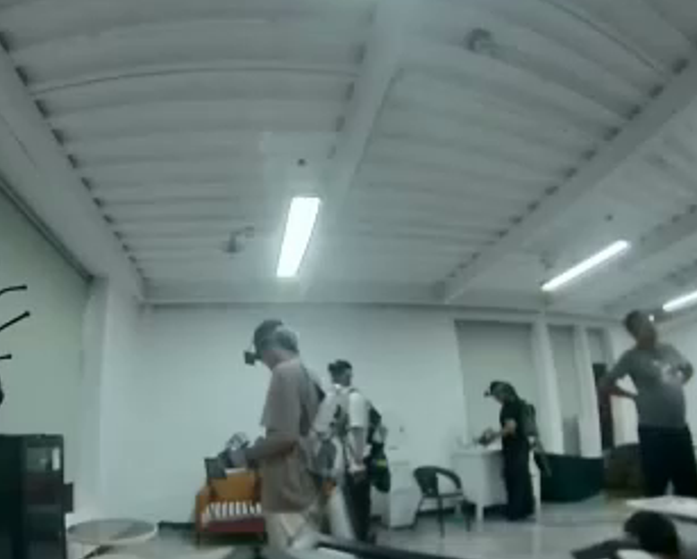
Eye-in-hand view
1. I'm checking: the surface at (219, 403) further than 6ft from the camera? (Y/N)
Y
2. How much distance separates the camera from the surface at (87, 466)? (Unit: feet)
Approx. 6.4ft
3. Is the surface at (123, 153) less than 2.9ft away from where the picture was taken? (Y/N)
N
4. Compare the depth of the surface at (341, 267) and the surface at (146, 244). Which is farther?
The surface at (341, 267)
